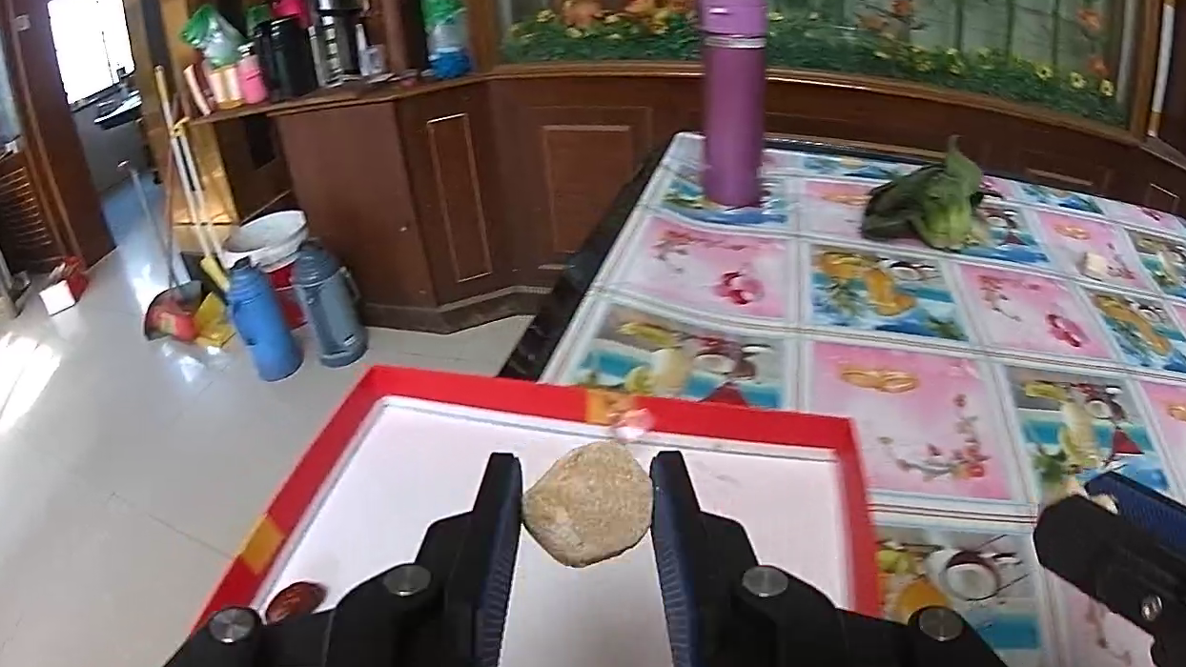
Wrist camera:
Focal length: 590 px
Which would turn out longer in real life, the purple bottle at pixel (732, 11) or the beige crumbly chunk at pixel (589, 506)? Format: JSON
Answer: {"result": "purple bottle"}
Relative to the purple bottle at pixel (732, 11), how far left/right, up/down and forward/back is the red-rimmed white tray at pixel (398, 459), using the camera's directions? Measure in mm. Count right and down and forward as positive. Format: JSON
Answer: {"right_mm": -230, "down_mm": 348, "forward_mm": -163}
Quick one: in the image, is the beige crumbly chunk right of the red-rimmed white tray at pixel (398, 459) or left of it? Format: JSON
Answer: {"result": "right"}
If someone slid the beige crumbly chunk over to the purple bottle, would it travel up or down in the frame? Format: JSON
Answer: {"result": "up"}
